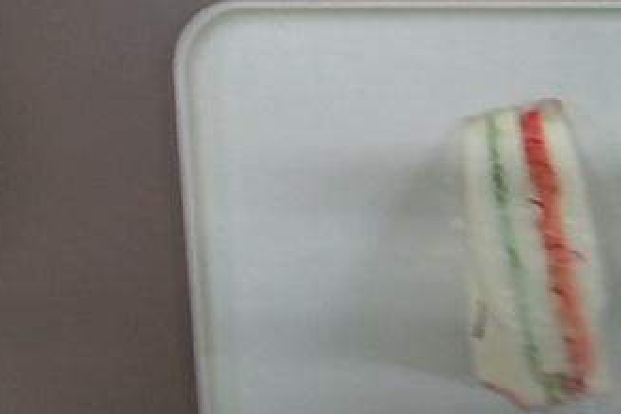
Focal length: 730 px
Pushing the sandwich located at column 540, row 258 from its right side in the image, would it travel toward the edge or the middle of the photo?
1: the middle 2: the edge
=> 1
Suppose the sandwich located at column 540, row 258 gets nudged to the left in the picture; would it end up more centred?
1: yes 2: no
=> 1
